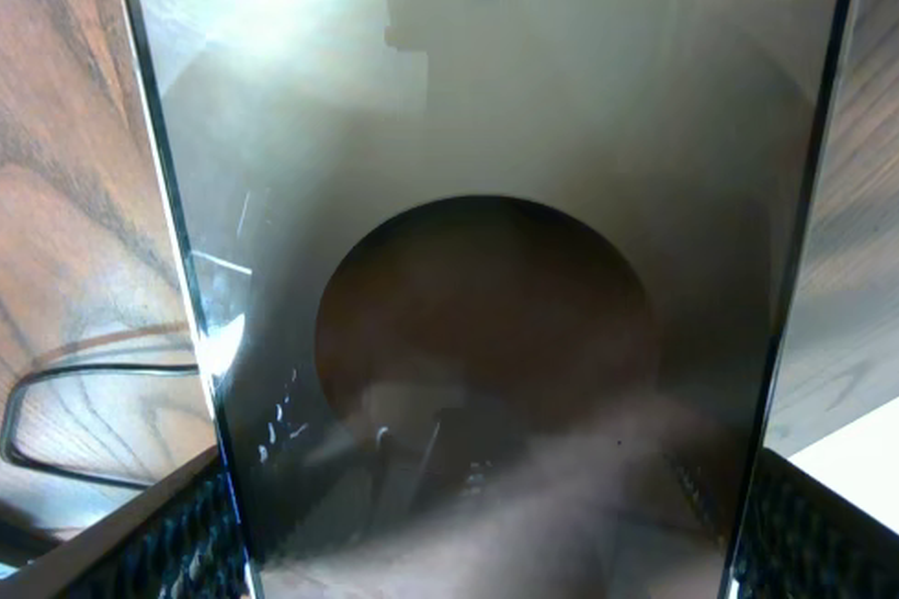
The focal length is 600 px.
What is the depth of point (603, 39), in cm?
6.1
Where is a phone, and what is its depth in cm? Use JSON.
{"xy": [486, 131], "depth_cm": 6.4}
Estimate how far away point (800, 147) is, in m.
0.07
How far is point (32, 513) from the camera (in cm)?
45.0
